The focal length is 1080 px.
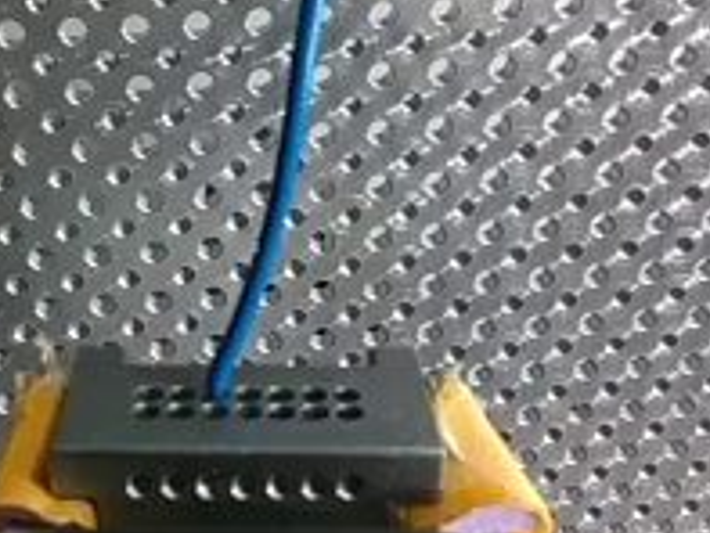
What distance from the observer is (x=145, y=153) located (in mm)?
364

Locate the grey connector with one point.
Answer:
[250, 430]

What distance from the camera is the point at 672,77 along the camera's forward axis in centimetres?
37.9

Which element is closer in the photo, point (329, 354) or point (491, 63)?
point (491, 63)

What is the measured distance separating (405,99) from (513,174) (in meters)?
0.05

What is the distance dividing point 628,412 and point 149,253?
7.81 inches

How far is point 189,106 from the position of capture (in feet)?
1.17

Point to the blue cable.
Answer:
(293, 142)

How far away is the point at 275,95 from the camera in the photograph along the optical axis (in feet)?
1.18

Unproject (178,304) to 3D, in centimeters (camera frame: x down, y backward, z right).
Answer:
(1.4, -39.0, -6.4)

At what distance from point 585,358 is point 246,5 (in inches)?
7.40

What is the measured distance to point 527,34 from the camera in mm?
366

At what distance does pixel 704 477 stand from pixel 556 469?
61 millimetres

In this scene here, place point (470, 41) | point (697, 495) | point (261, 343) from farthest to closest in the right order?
1. point (697, 495)
2. point (261, 343)
3. point (470, 41)

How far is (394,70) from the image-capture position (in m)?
0.36

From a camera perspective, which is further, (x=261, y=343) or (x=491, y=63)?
(x=261, y=343)

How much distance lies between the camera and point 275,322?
399 millimetres

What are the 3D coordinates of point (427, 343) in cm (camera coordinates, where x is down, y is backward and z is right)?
(2.9, -41.4, 2.7)

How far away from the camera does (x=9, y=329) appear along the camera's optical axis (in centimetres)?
38.4
